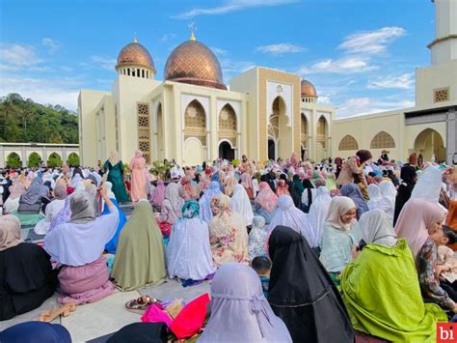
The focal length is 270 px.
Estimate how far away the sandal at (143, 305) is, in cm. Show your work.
Edge pixels: (127, 310), (155, 299)
Physical span ≈ 25.8 cm
Span in pixels = √((155 - 127)² + (310 - 299)²) = 30 px
Depth = focal length · physical span / span in pixels = 270 · 25.8 / 30 = 232.2 cm
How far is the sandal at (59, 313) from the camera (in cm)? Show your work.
Edge pixels: (37, 319), (76, 306)
Physical span ≈ 33.3 cm
Span in pixels = √((76 - 37)² + (319 - 306)²) = 41 px
Depth = focal length · physical span / span in pixels = 270 · 33.3 / 41 = 219.3 cm
